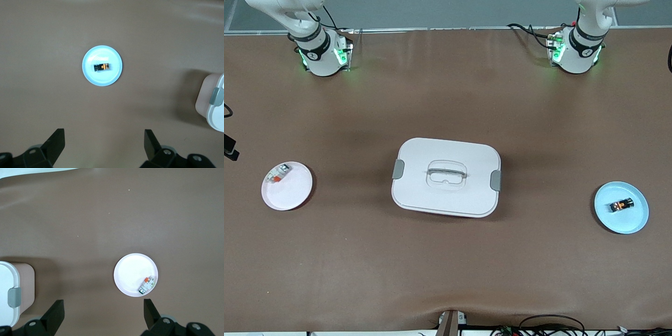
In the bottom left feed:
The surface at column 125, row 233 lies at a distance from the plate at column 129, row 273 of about 17.3 cm.
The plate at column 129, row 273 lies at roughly 58.5 cm from the camera.
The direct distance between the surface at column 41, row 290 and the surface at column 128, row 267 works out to 40.4 cm.
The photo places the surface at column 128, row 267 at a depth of 58.4 cm.
